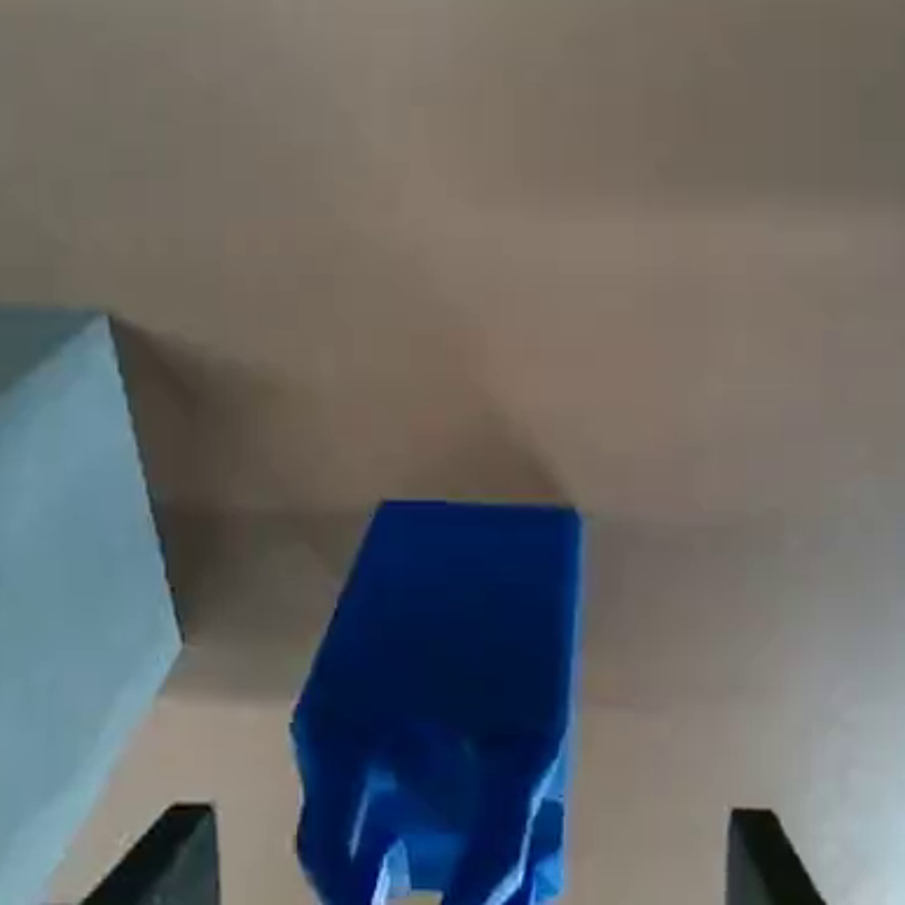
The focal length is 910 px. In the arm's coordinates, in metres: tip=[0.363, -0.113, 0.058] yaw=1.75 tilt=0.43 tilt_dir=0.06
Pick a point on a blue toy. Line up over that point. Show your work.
Blue toy: at (436, 709)
Going straight down, the gripper lands at: (477, 824)
Error right in the image ≈ -0.006 m
Error up in the image ≈ 0.023 m
Image right, in the arm's axes = (cos(yaw), sin(yaw)) = (cos(1.75), sin(1.75)) = (-0.178, 0.984)
Image up, in the arm's axes = (-sin(yaw), cos(yaw)) = (-0.984, -0.178)
Move = error right · image right + error up · image up = -0.006 · (-0.178, 0.984) + 0.023 · (-0.984, -0.178) = (-0.022, -0.010) m
Target = tip + move = (0.363, -0.113) + (-0.022, -0.010) = (0.341, -0.123) m
Length of the move = √((-0.022)² + (-0.010)²) = 0.024 m
Lined up before moving (within 0.02 m)? 0.024 ≥ 0.02, so no
